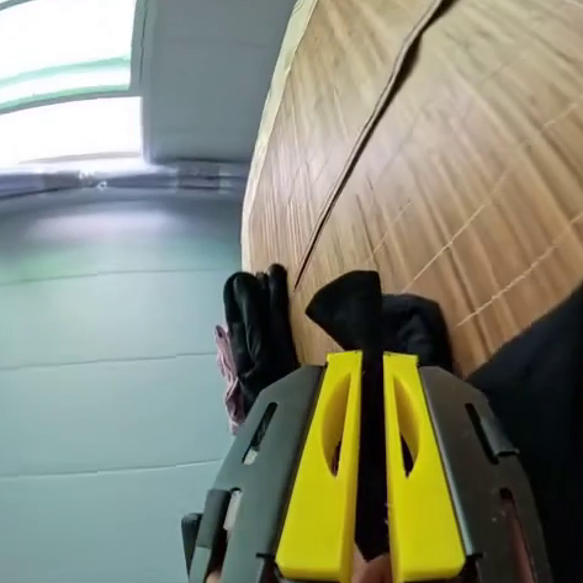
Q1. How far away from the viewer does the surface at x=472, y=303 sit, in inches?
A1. 9.9 in

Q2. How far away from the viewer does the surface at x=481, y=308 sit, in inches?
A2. 9.5 in

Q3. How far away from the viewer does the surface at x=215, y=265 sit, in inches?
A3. 94.5 in

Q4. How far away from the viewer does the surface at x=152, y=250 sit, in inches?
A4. 93.1 in

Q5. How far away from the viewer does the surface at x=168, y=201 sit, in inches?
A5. 102.0 in

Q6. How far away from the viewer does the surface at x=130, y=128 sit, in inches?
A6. 91.4 in

